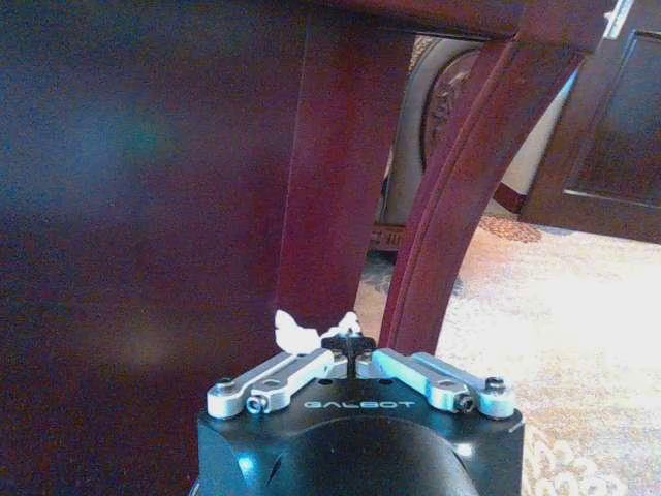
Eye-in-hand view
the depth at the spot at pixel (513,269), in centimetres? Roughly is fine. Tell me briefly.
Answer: It's 141 centimeters away.
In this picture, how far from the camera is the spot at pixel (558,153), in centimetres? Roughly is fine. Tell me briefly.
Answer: Roughly 168 centimeters from the viewpoint.
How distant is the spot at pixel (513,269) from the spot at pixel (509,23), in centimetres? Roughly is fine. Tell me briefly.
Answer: Looks like 127 centimeters.
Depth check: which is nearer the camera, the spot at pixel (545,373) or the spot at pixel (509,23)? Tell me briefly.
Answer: The spot at pixel (509,23) is nearer the lens.
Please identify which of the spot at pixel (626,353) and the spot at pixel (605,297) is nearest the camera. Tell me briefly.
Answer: The closer one is the spot at pixel (626,353).
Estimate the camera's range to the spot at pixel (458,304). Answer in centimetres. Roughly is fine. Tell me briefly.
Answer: I'd estimate 117 centimeters.
